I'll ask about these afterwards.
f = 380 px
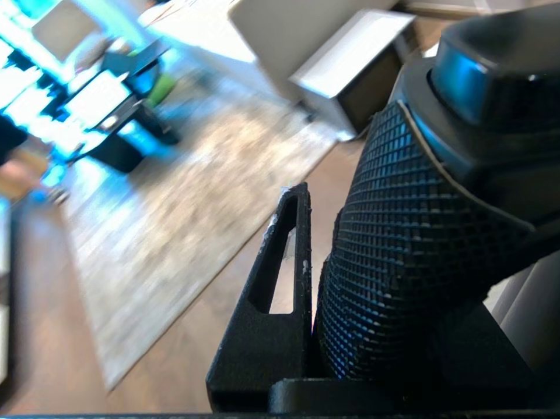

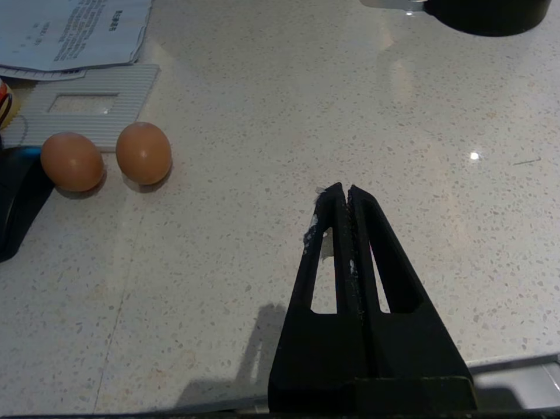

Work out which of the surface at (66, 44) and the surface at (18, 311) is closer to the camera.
surface at (18, 311)
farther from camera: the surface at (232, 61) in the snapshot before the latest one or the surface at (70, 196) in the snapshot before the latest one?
surface at (70, 196) in the snapshot before the latest one
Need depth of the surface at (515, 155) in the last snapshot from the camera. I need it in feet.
1.0
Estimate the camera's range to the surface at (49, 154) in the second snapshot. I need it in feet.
1.1
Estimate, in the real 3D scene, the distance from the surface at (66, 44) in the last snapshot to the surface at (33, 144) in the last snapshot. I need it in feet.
0.6
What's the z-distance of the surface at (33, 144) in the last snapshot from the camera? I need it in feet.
1.3
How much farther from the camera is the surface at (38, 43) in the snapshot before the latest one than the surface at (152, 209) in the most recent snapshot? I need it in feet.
10.7
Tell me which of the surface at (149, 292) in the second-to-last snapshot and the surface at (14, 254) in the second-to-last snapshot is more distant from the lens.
surface at (14, 254) in the second-to-last snapshot
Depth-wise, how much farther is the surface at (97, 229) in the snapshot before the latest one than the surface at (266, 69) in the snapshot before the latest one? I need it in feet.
3.3
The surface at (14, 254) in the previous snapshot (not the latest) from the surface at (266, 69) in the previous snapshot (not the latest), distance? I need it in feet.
9.5
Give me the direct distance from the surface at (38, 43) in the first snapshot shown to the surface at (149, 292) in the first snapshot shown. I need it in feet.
9.6
